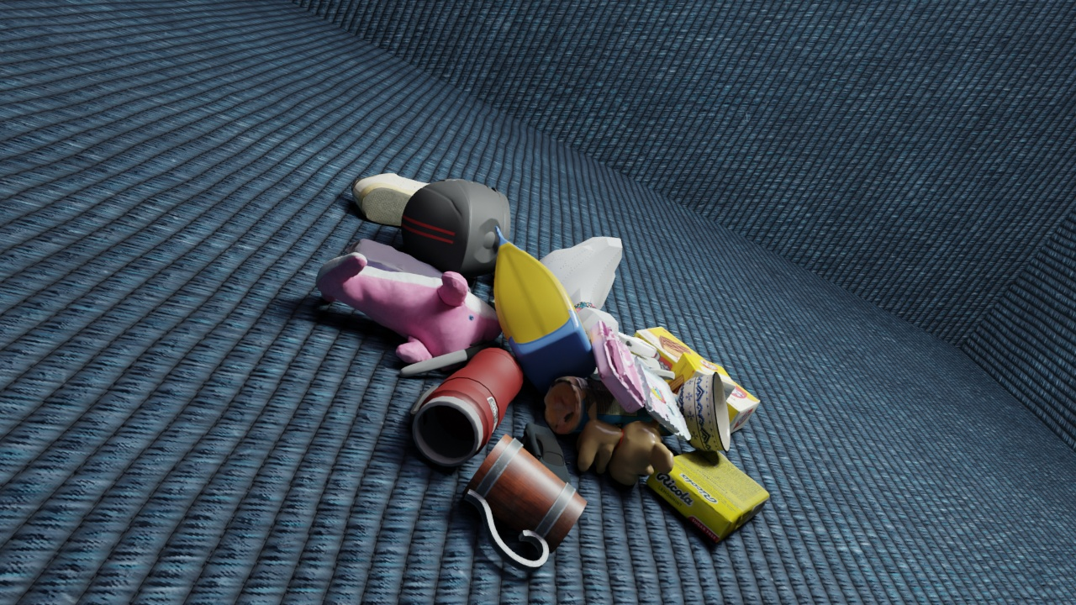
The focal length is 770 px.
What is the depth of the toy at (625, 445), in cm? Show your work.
Edges: (578, 435), (673, 466)
Actual span across the line of sight ≈ 12.8 cm
Apparent span = √((673 - 578)² + (466 - 435)²) = 100 px
Distance from the camera = focal length · actual span / apparent span = 770 · 12.8 / 100 = 98.6 cm
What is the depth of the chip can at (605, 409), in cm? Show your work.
Edges: (550, 427), (665, 427)
Actual span across the line of sight ≈ 16.5 cm
Apparent span = 665 - 550 = 115 px
Distance from the camera = focal length · actual span / apparent span = 770 · 16.5 / 115 = 110.5 cm
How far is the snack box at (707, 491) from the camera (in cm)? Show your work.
Edges: (674, 456), (750, 519)
Actual span across the line of sight ≈ 13.6 cm
Apparent span = √((750 - 674)² + (519 - 456)²) = 99 px
Distance from the camera = focal length · actual span / apparent span = 770 · 13.6 / 99 = 105.8 cm
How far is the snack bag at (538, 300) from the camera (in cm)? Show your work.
Edges: (496, 227), (564, 375)
Actual span across the line of sight ≈ 23.2 cm
Apparent span = √((564 - 496)² + (375 - 227)²) = 163 px
Distance from the camera = focal length · actual span / apparent span = 770 · 23.2 / 163 = 109.6 cm
